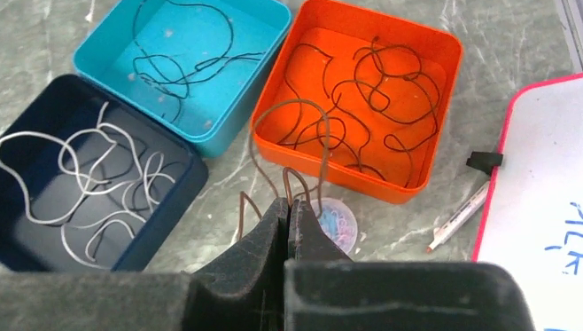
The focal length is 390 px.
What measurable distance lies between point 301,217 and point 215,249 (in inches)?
12.23

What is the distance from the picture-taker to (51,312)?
1.27 inches

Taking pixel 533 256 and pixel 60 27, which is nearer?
pixel 533 256

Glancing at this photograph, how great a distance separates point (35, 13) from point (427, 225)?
0.553 meters

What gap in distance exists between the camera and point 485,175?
16.29 inches

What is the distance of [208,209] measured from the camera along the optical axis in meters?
0.420

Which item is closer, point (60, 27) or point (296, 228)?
point (296, 228)

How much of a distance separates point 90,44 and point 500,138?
470 mm

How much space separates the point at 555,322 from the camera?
285 mm

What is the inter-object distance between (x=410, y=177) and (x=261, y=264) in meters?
0.357

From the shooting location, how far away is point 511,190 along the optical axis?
14.35 inches

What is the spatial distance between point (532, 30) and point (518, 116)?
0.481ft

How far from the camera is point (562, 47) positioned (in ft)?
1.487

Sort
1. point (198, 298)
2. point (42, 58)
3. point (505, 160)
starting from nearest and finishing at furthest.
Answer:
point (198, 298) < point (505, 160) < point (42, 58)

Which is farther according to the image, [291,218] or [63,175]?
[63,175]

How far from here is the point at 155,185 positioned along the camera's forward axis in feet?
1.406

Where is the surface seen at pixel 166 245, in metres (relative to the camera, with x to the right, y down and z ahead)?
(-0.132, 0.084, 0.412)

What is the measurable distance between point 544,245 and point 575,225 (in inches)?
1.13

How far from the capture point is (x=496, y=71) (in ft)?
1.472

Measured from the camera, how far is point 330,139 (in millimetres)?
432

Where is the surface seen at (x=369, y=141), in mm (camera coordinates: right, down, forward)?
(88, -27, 429)

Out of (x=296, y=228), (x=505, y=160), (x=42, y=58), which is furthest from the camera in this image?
(x=42, y=58)

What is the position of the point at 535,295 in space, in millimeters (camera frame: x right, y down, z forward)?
(200, 107, 305)
